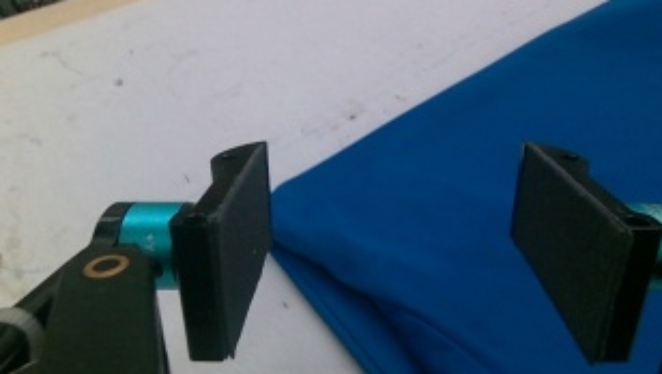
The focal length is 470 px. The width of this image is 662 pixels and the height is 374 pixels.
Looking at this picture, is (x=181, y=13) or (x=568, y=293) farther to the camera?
(x=181, y=13)

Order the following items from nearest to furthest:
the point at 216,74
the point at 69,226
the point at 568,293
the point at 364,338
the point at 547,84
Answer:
the point at 568,293 < the point at 364,338 < the point at 69,226 < the point at 547,84 < the point at 216,74

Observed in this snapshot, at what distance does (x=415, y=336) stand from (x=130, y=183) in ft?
0.523

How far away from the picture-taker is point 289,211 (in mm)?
214

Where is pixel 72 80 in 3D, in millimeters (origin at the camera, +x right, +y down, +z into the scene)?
(-163, -67, 299)

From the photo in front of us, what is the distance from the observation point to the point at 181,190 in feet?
0.773

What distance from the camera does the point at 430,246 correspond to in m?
0.199

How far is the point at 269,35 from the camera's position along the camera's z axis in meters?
0.322

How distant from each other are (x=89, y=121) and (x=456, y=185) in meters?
0.209

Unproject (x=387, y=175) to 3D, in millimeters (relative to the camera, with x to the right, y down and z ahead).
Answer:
(28, -6, 229)

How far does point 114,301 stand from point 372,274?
137 mm

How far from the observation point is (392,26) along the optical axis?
0.323 meters

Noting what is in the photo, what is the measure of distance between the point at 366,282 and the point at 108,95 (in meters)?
0.203

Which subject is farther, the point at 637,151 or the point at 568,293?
the point at 637,151

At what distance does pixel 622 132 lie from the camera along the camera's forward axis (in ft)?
0.800

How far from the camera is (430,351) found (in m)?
0.169

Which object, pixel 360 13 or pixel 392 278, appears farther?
pixel 360 13

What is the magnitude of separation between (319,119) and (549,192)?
0.182m

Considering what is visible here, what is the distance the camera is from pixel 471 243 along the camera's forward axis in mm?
201

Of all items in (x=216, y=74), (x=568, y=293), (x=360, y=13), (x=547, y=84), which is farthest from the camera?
(x=360, y=13)

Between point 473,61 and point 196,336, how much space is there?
0.863ft

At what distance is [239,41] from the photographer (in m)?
0.319

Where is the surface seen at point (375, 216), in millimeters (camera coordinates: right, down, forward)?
(20, 13, 214)
